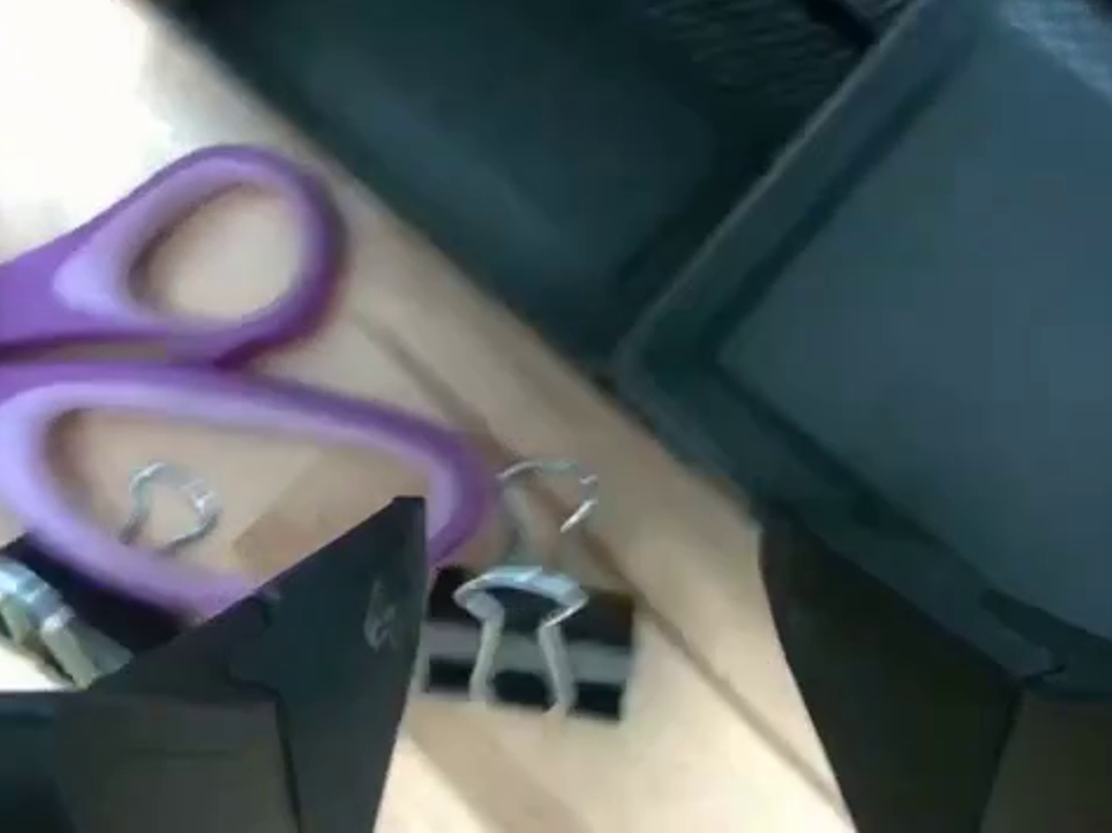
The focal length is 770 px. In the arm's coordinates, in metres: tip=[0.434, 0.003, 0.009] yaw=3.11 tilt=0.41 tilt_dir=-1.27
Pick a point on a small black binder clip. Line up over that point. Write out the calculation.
Small black binder clip: pixel (533, 641)
Spot straight below the gripper: (616, 522)
Gap right in the image ~ -0.013 m
Gap up in the image ~ -0.018 m
Image right, in the arm's axes = (cos(yaw), sin(yaw)) = (cos(3.11), sin(3.11)) = (-1.000, 0.032)
Image up, in the arm's axes = (-sin(yaw), cos(yaw)) = (-0.032, -1.000)
Move = gap right * image right + gap up * image up = -0.013 * (-1.000, 0.032) + (-0.018) * (-0.032, -1.000) = (0.014, 0.018) m
Target = tip + move = (0.434, 0.003) + (0.014, 0.018) = (0.448, 0.021) m
Length of the move = sqrt(0.014**2 + 0.018**2) = 0.023 m
Lined up before moving (within 0.02 m)? 0.023 >= 0.02, so no
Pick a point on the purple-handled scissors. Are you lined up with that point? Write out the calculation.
Purple-handled scissors: pixel (144, 400)
Spot straight below the gripper: (616, 522)
Gap right in the image ~ -0.079 m
Gap up in the image ~ 0.021 m
Image right, in the arm's axes = (cos(yaw), sin(yaw)) = (cos(3.11), sin(3.11)) = (-1.000, 0.032)
Image up, in the arm's axes = (-sin(yaw), cos(yaw)) = (-0.032, -1.000)
Move = gap right * image right + gap up * image up = -0.079 * (-1.000, 0.032) + 0.021 * (-0.032, -1.000) = (0.078, -0.024) m
Target = tip + move = (0.434, 0.003) + (0.078, -0.024) = (0.512, -0.021) m
Length of the move = sqrt(0.078**2 + (-0.024)**2) = 0.082 m
Lined up (within 0.02 m)? 0.082 >= 0.02, so no
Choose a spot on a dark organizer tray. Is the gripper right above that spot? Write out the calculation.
Dark organizer tray: pixel (963, 341)
Spot straight below the gripper: (616, 522)
Gap right in the image ~ 0.055 m
Gap up in the image ~ 0.030 m
Image right, in the arm's axes = (cos(yaw), sin(yaw)) = (cos(3.11), sin(3.11)) = (-1.000, 0.032)
Image up, in the arm's axes = (-sin(yaw), cos(yaw)) = (-0.032, -1.000)
Move = gap right * image right + gap up * image up = 0.055 * (-1.000, 0.032) + 0.030 * (-0.032, -1.000) = (-0.056, -0.028) m
Target = tip + move = (0.434, 0.003) + (-0.056, -0.028) = (0.378, -0.025) m
Length of the move = sqrt((-0.056)**2 + (-0.028)**2) = 0.063 m
Lined up (within 0.02 m)? 0.063 >= 0.02, so no
